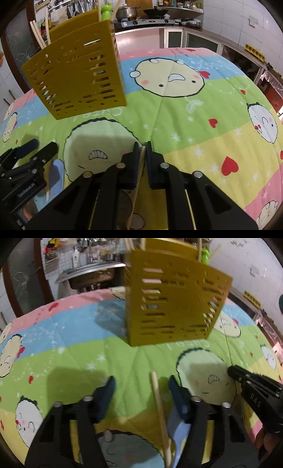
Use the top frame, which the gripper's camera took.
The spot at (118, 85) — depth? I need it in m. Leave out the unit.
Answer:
0.145
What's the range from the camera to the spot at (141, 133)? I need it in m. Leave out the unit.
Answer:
0.138
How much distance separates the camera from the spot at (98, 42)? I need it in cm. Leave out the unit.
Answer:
9.5
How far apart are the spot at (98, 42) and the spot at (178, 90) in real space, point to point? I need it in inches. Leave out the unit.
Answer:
5.6
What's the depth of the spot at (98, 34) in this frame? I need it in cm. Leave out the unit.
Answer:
8.7
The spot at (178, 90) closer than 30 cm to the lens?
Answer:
Yes
